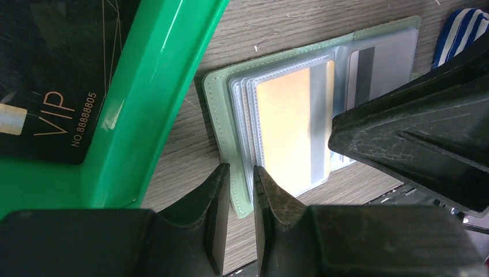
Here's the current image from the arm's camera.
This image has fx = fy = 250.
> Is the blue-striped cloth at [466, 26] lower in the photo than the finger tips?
no
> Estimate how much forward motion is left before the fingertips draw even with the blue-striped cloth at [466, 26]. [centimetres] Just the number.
9.3
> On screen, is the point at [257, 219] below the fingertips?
yes
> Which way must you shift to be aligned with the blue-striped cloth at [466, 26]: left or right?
right
